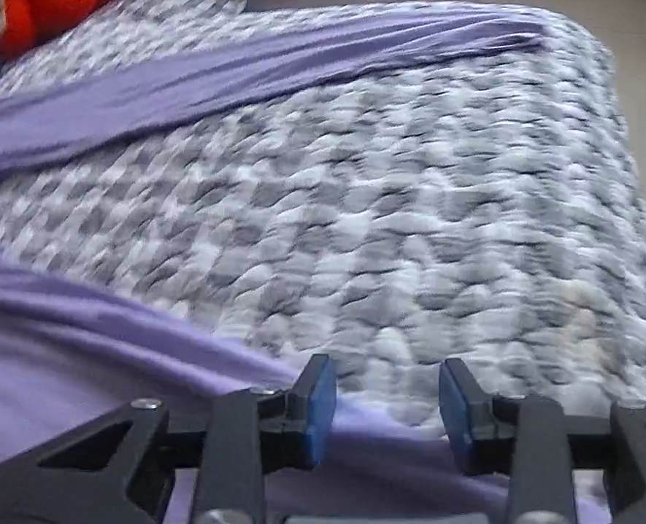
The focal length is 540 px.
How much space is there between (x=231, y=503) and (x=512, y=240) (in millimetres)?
180

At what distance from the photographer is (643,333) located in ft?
0.636

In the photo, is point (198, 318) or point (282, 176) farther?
point (282, 176)

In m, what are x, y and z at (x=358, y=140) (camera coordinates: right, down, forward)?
(0.018, -0.066, 0.289)

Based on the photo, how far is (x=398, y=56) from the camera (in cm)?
34.6

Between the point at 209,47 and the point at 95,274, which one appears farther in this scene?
the point at 209,47

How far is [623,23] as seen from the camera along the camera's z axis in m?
1.252

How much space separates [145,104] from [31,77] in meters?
0.241

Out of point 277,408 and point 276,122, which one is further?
point 276,122

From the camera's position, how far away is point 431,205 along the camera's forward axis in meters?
0.241

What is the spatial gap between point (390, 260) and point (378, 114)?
4.68 inches

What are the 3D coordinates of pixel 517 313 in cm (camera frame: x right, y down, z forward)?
(7.0, 1.9, 18.9)

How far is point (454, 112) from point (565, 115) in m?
0.066

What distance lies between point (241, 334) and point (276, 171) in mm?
106

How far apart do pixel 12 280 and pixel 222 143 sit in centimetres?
14.8

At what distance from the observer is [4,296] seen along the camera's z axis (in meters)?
0.249

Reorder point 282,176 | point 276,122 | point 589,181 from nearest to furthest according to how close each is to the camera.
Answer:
point 589,181 → point 282,176 → point 276,122

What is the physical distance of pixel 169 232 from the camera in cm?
26.7

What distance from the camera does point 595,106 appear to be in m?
0.309

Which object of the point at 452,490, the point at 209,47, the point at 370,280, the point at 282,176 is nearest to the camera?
the point at 452,490

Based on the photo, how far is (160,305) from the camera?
23.2 centimetres

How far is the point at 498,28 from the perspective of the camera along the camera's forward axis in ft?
1.170

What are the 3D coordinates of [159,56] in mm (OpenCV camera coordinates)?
(-154, -186, 461)
